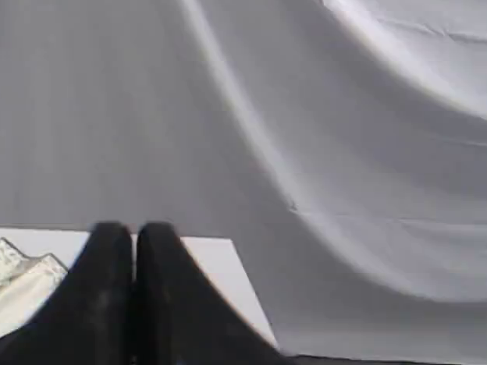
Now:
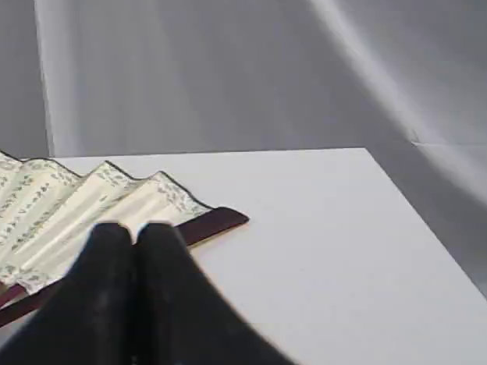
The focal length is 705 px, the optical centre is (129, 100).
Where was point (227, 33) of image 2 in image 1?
[136, 93]
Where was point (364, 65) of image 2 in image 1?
[256, 135]
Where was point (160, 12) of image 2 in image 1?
[76, 65]
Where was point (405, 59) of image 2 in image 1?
[292, 134]
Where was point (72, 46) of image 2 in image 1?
out of view
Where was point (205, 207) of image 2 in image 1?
hidden
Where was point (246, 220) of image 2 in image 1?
hidden
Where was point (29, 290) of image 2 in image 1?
out of view
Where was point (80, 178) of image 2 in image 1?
out of view
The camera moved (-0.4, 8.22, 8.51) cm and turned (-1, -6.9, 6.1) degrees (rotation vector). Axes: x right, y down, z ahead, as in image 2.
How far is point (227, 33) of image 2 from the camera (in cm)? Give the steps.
In image 1: (136, 93)
Lens distortion: small
Corrected for the turn = (136, 93) rotated by (1, 6.9, -6.1) degrees = (220, 75)
Shift in y = 75 - 33 = 42 px
Pixels from centre = 75 - 100 = -25 px
Depth = (focal length × move down - pixels from centre × move ahead) / shift = (705 × 8.22 - (-25) × 8.51) / 42 = (5795.1 - (-212.75)) / 42 = 6007.85 / 42 = 143.0 cm
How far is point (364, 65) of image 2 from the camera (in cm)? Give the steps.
In image 1: (256, 135)
Lens distortion: small
Corrected for the turn = (256, 135) rotated by (1, 6.9, -6.1) degrees = (348, 105)
Shift in y = 105 - 65 = 40 px
Pixels from centre = 105 - 100 = 5 px
Depth = (focal length × move down - pixels from centre × move ahead) / shift = (705 × 8.22 - 5 × 8.51) / 40 = (5795.1 - 42.55) / 40 = 5752.55 / 40 = 143.8 cm
